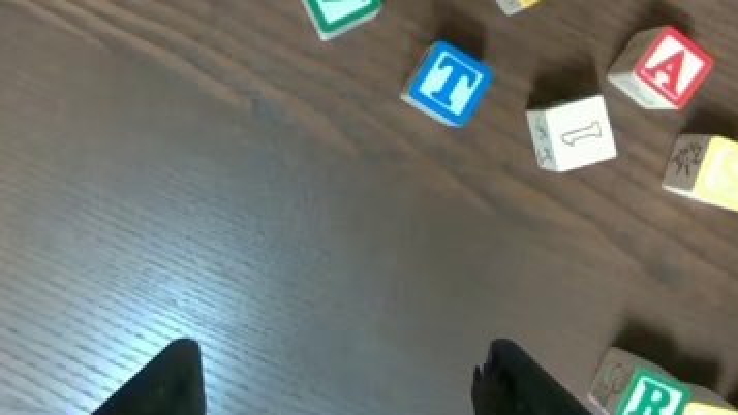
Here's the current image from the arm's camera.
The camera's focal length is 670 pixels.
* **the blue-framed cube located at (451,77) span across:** 32 millimetres.
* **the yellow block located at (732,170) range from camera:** 315 millimetres.
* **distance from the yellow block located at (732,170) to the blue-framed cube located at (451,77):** 141 millimetres.
